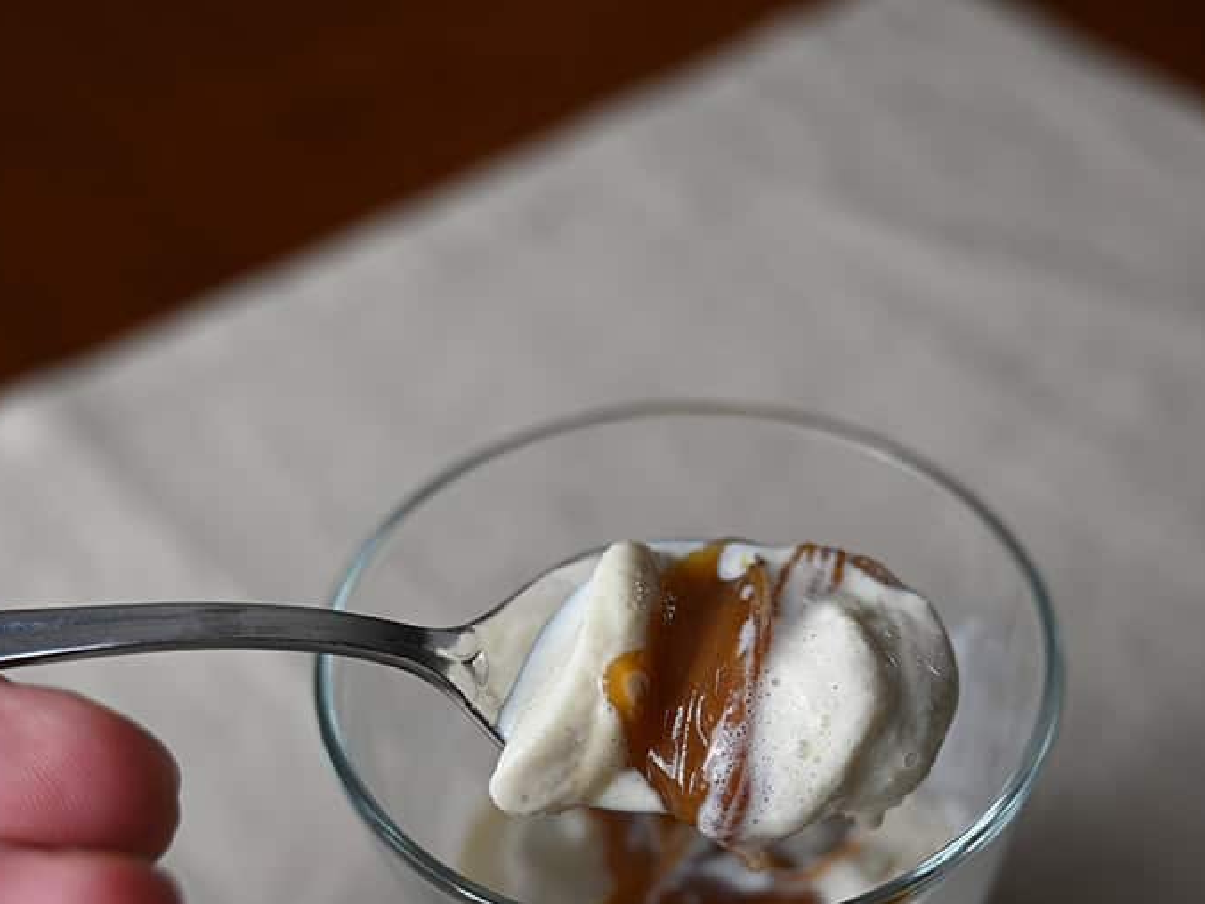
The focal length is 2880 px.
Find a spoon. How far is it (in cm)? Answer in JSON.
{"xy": [159, 629], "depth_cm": 25.4}
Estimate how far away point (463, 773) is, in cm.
30.3
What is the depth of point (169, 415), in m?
0.379
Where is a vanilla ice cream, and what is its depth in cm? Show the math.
Position in the image: (728, 693)
Opposite edges: (501, 714), (954, 671)
Span in pixels = sqrt((954 - 501)^2 + (714 - 671)^2) = 455 px
Actual span: about 4.2 cm
Distance = focal length * actual span / span in pixels = 2880 * 4.2 / 455 = 26.6 cm
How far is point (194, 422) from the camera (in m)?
0.378
